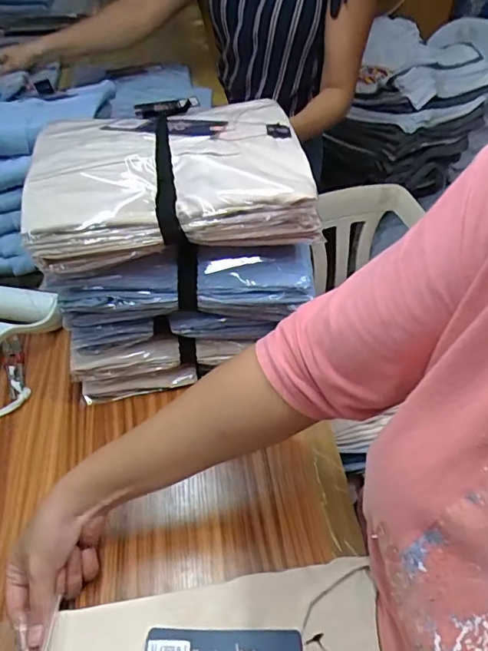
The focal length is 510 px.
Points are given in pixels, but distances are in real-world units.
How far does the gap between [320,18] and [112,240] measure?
2.443 ft

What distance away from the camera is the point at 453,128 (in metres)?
1.637

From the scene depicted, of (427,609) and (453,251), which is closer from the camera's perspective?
(427,609)

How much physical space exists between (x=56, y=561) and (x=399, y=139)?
1.484 meters

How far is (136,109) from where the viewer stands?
959mm

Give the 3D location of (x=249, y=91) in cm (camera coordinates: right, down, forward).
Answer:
(1.2, -48.1, 105.1)

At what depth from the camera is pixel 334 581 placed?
0.437 meters

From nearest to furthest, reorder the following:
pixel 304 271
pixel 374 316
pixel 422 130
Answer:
pixel 374 316 < pixel 304 271 < pixel 422 130

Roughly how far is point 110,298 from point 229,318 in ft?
0.404

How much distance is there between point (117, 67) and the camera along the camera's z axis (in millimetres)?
1087

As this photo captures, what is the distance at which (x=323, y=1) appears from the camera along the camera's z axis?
2.943ft

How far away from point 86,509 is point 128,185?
0.902 ft

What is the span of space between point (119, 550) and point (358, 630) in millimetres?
225

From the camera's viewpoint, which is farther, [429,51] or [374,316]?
[429,51]

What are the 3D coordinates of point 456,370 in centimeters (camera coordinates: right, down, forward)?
(9.8, 2.1, 23.5)

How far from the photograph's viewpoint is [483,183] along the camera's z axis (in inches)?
9.74

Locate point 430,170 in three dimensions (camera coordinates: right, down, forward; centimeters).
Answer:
(61.8, -51.6, 169.5)

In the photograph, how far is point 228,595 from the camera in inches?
16.71

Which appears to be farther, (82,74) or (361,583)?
(82,74)

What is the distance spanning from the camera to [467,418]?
0.747 feet

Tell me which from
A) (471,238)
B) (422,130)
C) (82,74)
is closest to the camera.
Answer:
(471,238)

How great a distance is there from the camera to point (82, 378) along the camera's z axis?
0.556 m

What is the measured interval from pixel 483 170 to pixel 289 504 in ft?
1.259
